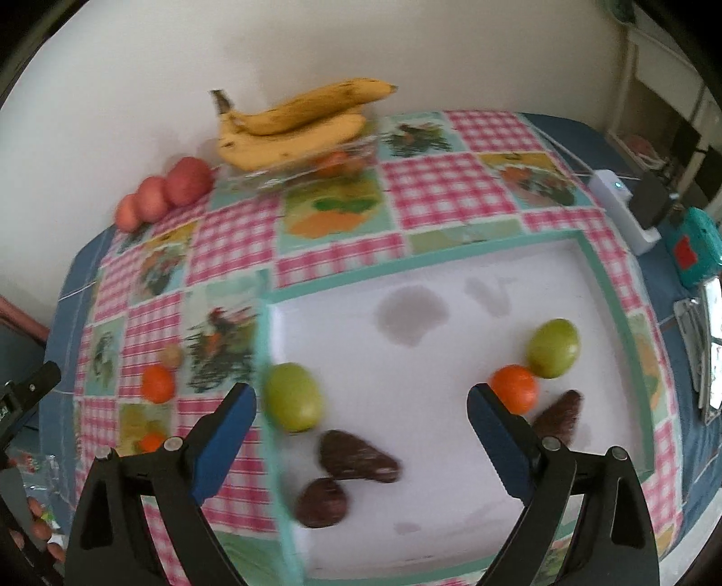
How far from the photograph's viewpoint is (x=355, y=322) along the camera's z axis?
0.22m

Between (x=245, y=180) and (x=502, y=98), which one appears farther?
(x=502, y=98)

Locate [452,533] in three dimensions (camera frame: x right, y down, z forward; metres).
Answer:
(0.067, 0.160, 0.142)

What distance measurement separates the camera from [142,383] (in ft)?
0.67

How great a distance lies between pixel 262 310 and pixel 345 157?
177mm

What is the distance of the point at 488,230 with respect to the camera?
0.23 metres

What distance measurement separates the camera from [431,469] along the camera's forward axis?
0.17m

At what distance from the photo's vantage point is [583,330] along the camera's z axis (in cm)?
17.9

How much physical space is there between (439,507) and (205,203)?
1.501 ft

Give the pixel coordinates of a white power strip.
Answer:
[622,207]

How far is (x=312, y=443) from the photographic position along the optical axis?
0.616ft

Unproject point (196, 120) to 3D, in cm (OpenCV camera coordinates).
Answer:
(-26.4, -30.5, 30.9)

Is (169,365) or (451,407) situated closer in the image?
(451,407)

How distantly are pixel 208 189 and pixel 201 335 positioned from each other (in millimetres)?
251

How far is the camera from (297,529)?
6.03 inches

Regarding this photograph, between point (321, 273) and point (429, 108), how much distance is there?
0.34 m

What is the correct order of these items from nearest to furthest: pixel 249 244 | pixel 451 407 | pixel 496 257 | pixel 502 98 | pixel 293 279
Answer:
pixel 451 407 → pixel 496 257 → pixel 293 279 → pixel 249 244 → pixel 502 98

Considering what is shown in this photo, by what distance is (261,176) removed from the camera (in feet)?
0.86
